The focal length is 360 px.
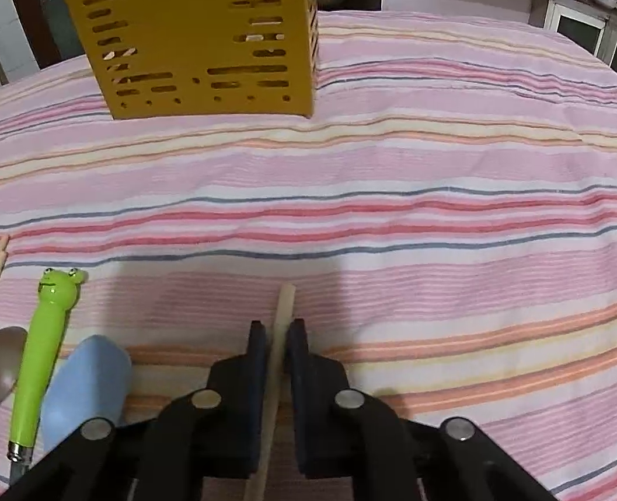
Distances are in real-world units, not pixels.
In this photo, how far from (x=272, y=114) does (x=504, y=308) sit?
17.3cm

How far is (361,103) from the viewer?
0.212 m

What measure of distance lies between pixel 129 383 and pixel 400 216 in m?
0.128

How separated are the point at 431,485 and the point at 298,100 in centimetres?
20.5

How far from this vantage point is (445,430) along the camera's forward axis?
67mm

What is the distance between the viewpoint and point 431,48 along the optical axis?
0.853 feet

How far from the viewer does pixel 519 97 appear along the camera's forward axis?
22.0 centimetres

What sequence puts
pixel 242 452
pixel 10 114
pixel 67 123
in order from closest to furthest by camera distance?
pixel 242 452, pixel 67 123, pixel 10 114

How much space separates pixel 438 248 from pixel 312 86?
0.404ft

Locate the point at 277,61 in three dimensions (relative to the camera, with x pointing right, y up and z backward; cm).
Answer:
(-1.6, 10.9, -18.6)

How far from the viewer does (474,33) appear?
0.287 meters

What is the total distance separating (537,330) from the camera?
0.119 m

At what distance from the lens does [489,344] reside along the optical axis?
0.119 m

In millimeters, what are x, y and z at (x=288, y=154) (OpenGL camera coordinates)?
(-10, 50, -182)

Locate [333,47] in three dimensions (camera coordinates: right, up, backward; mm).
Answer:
(23, 166, -262)

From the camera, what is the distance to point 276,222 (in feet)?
0.506

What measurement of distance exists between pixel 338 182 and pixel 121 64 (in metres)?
0.163

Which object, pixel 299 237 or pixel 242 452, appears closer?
pixel 242 452

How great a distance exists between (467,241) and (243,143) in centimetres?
12.7

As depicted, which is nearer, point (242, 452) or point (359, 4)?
point (242, 452)

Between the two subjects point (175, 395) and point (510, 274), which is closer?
point (175, 395)

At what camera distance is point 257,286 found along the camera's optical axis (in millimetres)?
136

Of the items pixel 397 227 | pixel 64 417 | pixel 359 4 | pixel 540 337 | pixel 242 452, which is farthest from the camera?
pixel 359 4
